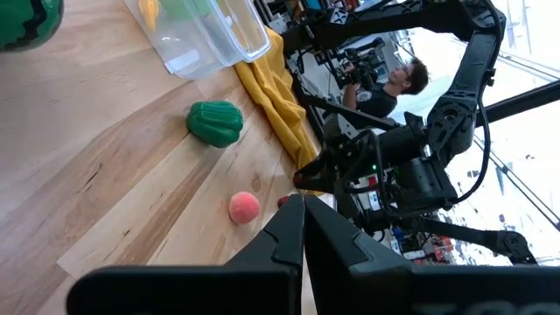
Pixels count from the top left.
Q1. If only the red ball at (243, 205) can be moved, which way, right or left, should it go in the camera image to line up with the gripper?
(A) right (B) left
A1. (A) right

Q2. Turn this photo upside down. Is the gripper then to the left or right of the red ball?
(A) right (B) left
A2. (B) left

